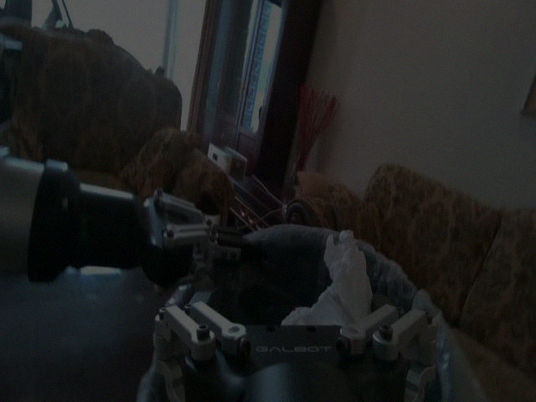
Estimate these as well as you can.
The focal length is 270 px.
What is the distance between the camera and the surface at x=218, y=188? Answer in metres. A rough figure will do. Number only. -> 1.5
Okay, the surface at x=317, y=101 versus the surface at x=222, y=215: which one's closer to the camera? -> surface at x=222, y=215
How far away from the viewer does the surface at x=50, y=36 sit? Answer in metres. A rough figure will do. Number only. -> 1.4
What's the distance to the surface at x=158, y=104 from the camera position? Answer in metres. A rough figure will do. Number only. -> 1.8
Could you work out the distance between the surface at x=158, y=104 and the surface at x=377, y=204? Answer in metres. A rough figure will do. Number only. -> 1.6
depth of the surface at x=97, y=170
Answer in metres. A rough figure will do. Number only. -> 1.6
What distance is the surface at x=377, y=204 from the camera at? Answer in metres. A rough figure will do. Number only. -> 1.8
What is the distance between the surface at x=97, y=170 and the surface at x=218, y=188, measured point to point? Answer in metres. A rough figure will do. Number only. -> 0.8
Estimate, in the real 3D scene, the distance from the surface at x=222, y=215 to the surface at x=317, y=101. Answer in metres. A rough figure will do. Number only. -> 1.5
